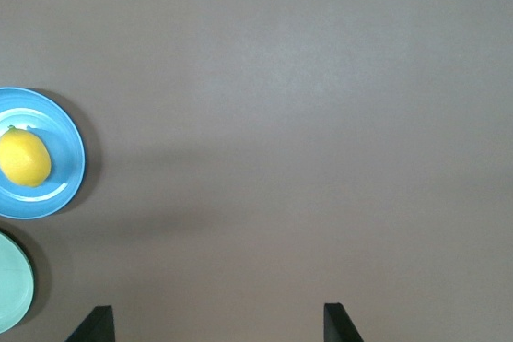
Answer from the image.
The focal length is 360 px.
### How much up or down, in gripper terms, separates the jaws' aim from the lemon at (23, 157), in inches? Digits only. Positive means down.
-2.1

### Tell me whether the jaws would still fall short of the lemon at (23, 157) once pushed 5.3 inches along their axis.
Yes.

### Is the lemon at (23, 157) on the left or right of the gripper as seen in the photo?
left

